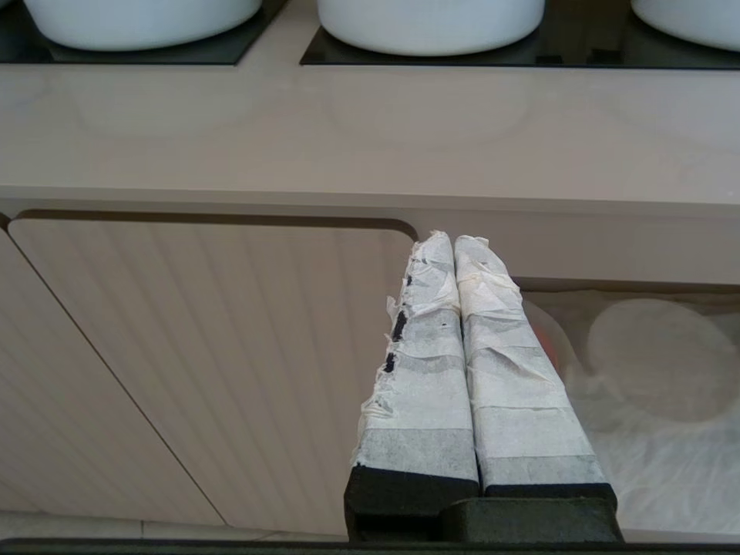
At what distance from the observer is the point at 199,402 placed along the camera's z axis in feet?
2.232

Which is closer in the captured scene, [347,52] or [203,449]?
[347,52]

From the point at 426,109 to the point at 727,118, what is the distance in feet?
1.016

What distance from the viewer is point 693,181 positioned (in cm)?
41.3

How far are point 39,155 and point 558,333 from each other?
74.6 cm

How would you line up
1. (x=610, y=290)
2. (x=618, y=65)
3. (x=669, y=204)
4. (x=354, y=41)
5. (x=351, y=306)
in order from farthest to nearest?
(x=610, y=290) > (x=354, y=41) > (x=618, y=65) > (x=351, y=306) > (x=669, y=204)

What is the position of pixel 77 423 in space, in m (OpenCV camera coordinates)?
(-0.424, 0.213, 0.762)

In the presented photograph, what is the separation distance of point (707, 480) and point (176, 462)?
825 millimetres

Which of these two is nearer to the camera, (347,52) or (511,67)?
(511,67)

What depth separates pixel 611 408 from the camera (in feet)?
2.400

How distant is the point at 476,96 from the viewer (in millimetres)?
551

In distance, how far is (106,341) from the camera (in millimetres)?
607

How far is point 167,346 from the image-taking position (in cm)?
59.8

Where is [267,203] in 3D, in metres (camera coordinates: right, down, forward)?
(-0.088, -0.065, 0.448)

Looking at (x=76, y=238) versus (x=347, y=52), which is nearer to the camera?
(x=76, y=238)

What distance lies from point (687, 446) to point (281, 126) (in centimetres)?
70.8

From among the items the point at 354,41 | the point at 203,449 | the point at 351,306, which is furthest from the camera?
the point at 203,449

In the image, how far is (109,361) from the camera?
2.084 feet

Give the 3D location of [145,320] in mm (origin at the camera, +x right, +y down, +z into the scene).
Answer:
(-244, 47, 570)

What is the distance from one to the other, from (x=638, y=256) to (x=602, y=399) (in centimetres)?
37.9

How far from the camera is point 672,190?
406 millimetres

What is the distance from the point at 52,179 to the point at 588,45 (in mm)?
630

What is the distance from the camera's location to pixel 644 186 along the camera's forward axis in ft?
1.358
